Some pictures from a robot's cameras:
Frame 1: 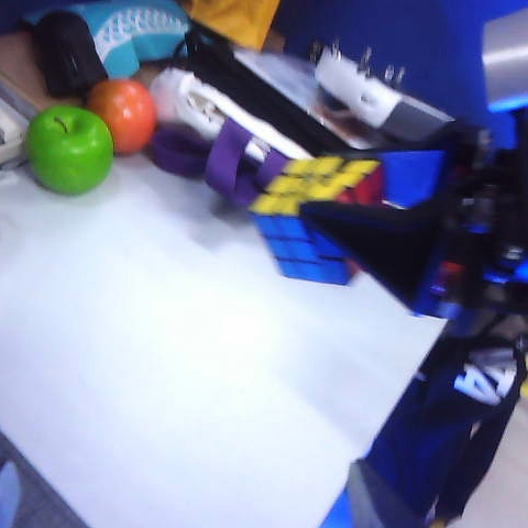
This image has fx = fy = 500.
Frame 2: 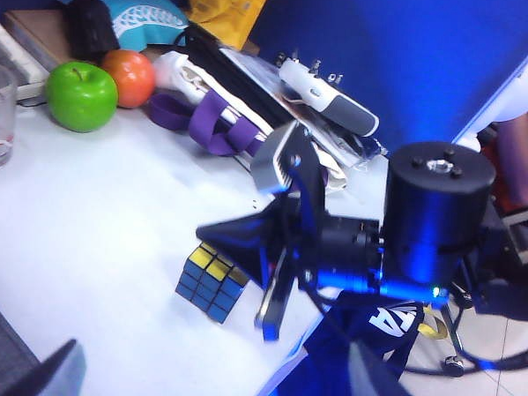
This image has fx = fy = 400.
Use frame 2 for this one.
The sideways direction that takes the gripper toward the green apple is left.
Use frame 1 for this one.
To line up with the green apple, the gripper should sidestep left.
